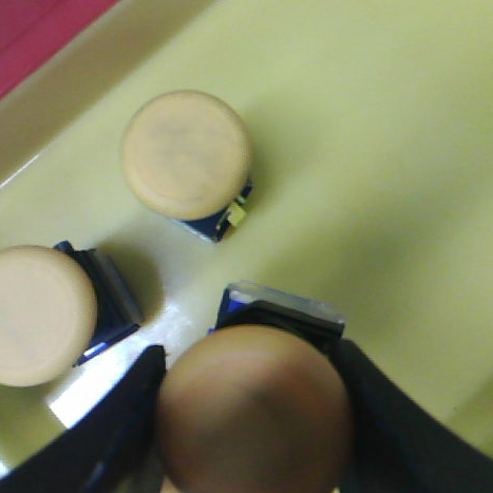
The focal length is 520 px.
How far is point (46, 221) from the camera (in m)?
0.223
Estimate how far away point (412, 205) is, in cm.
22.8
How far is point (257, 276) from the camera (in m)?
0.223
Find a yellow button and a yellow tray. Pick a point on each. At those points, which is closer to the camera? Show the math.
Yellow button: at (24, 308), depth ≈ 14.4 cm
Yellow tray: at (419, 203), depth ≈ 22.8 cm
Comparison: 14.4 < 22.8
Closer: yellow button
